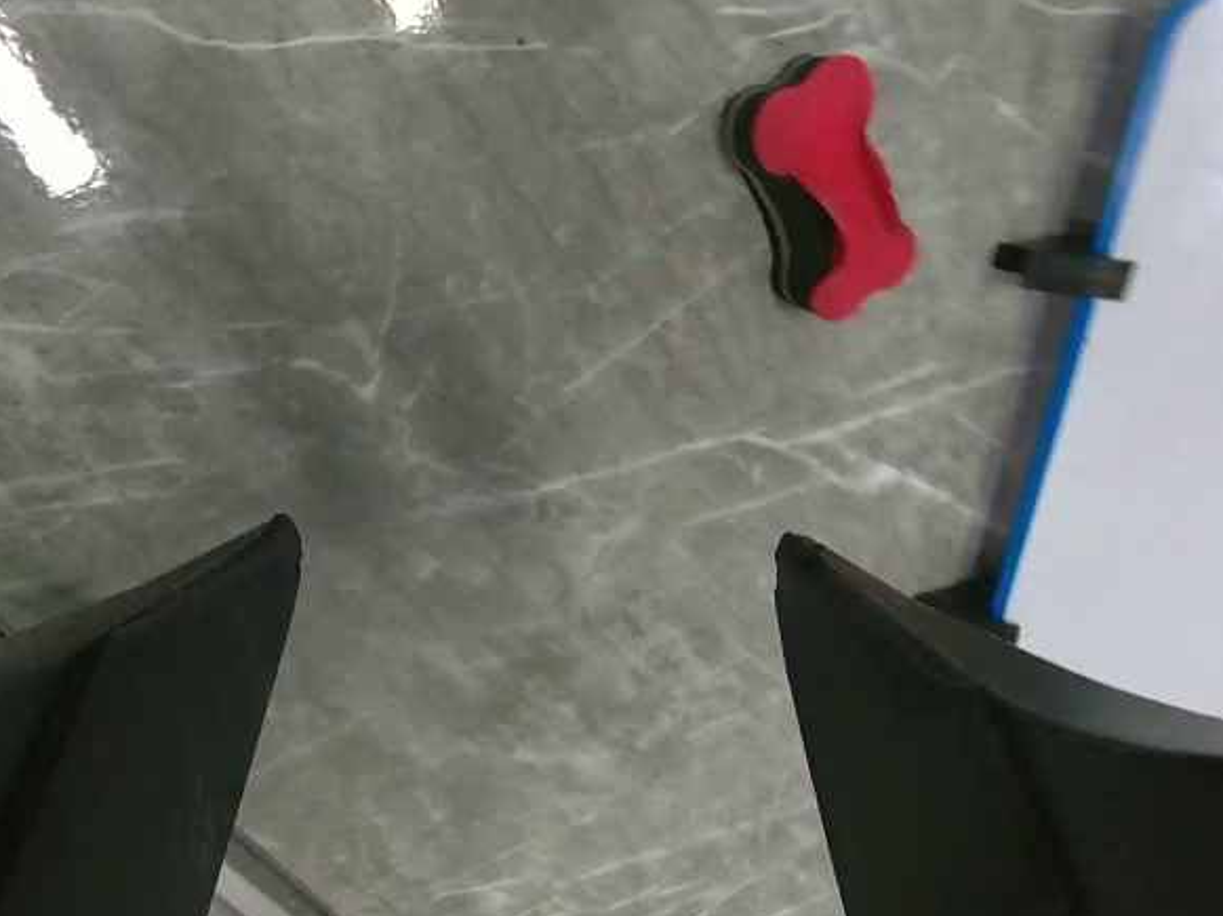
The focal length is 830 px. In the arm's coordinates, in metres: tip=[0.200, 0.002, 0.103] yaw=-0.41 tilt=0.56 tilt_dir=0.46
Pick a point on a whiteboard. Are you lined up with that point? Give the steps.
Whiteboard: pixel (1118, 584)
Spot straight below the gripper: (413, 345)
Gap right in the image ≈ 0.253 m
Gap up in the image ≈ -0.110 m
Image right, in the arm's axes = (cos(yaw), sin(yaw)) = (cos(-0.41), sin(-0.41)) = (0.917, -0.399)
Image up, in the arm's axes = (-sin(yaw), cos(yaw)) = (0.399, 0.917)
Move = gap right × image right + gap up × image up = 0.253 × (0.917, -0.399) + (-0.110) × (0.399, 0.917) = (0.188, -0.202) m
New position = tip + move = (0.200, 0.002) + (0.188, -0.202) = (0.388, -0.200) m
Distance to move = √(0.188² + (-0.202)²) = 0.276 m
Lined up (within 0.02 m)? 0.276 ≥ 0.02, so no
